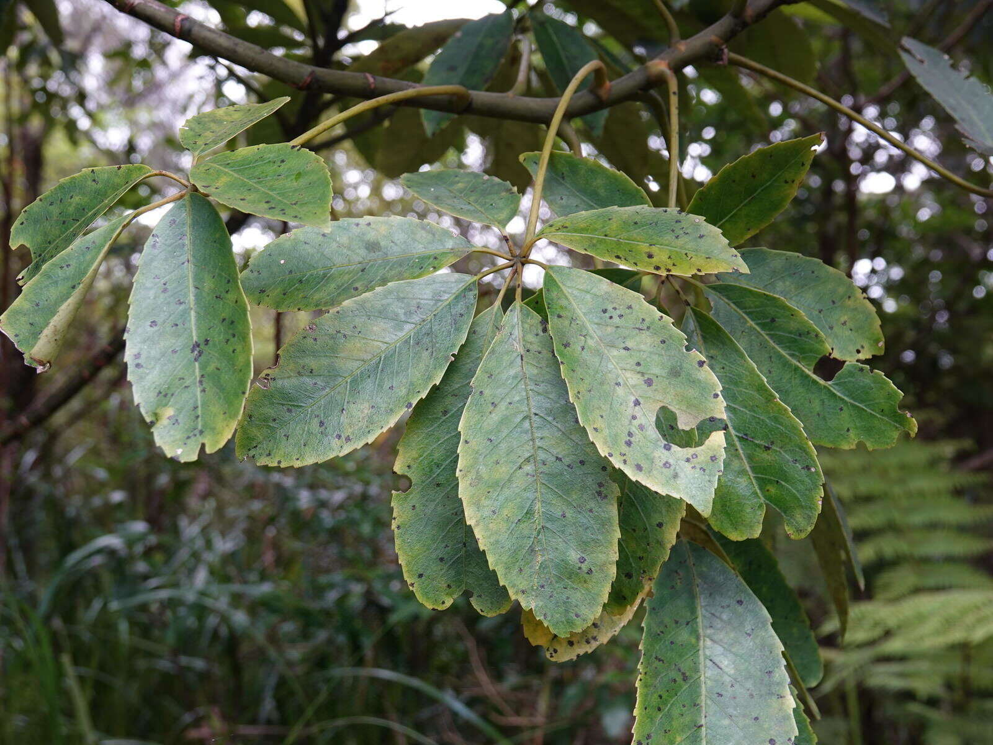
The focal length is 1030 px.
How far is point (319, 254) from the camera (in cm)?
42.9
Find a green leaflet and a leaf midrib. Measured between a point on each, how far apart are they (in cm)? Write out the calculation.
Green leaflet: pixel (535, 482), depth ≈ 38.7 cm
Leaf midrib: pixel (370, 359), depth ≈ 41.3 cm
Difference in the image plane ≈ 8.0 cm
Depth difference = 41.3 − 38.7 = 2.6 cm
Straight-line distance = √(difference in the image plane² + depth difference²) = √(8.0² + 2.6²) = 8.4 cm
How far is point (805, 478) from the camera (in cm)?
41.6
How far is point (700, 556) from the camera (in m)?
0.476
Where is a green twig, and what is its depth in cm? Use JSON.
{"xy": [551, 141], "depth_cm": 46.1}
